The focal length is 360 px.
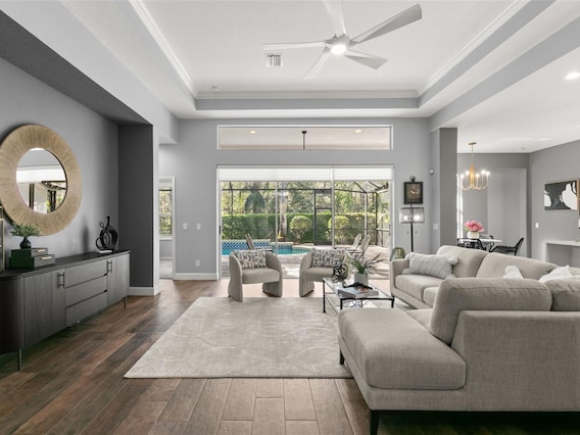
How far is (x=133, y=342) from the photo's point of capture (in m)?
3.56

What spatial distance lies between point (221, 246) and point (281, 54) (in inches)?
150

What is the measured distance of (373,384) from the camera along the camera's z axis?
202 cm

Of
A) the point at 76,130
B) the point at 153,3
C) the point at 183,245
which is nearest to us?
the point at 153,3

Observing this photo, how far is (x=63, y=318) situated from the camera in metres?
3.42

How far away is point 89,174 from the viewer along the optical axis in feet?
16.1

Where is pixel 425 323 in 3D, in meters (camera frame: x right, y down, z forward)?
(0.99, 0.77, 2.70)

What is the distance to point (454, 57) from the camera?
16.8ft

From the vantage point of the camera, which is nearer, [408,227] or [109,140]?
[109,140]

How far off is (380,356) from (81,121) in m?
4.66

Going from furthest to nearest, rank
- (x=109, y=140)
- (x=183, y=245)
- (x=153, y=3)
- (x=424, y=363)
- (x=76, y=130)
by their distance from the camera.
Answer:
(x=183, y=245) > (x=109, y=140) > (x=76, y=130) > (x=153, y=3) > (x=424, y=363)

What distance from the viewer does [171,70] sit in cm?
491

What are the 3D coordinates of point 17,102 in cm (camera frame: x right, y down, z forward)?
(-267, -113, 347)

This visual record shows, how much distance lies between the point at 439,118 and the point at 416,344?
5.62 meters

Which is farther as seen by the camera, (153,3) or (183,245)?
(183,245)

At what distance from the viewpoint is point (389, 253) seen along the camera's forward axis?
7.43 metres

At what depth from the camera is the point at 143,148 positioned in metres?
5.75

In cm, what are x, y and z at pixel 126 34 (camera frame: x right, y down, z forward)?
(-170, -190, 370)

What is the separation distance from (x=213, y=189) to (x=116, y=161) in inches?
72.9

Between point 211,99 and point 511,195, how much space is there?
28.4 feet

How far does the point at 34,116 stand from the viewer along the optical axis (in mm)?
3726

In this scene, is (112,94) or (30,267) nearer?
(30,267)

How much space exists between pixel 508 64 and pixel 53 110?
5556 mm
